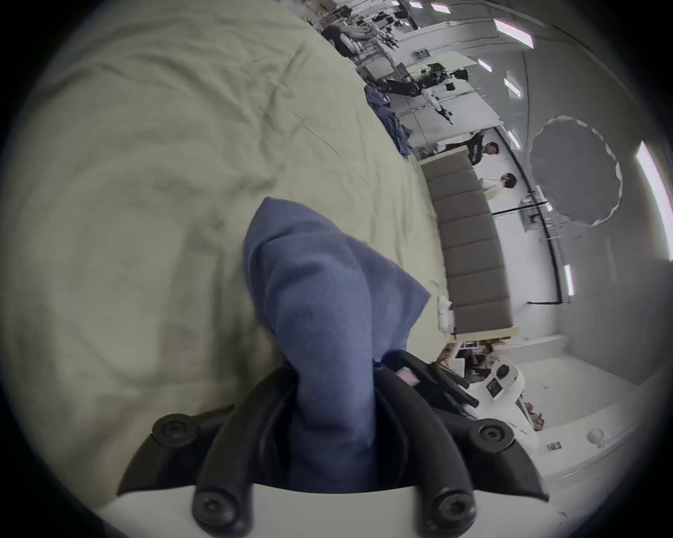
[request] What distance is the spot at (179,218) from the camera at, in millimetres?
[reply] ~76 mm
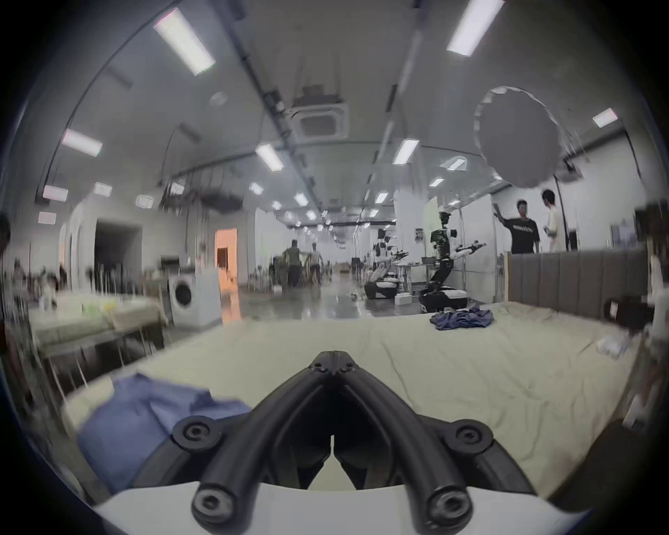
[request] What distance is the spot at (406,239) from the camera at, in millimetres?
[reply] ~6199 mm
